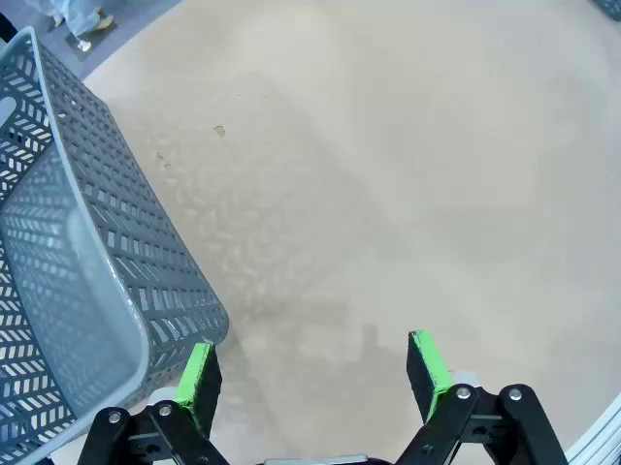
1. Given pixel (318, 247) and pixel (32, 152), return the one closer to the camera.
pixel (318, 247)
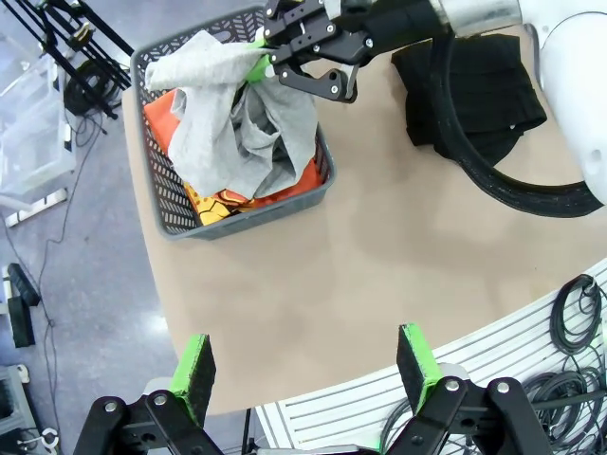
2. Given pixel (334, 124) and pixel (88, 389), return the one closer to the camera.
pixel (334, 124)
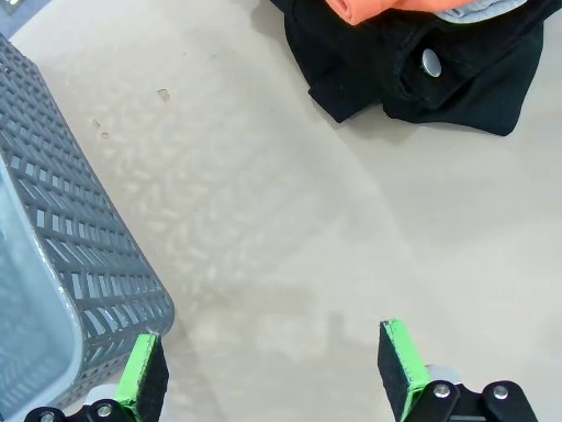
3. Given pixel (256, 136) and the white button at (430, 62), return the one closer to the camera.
the white button at (430, 62)
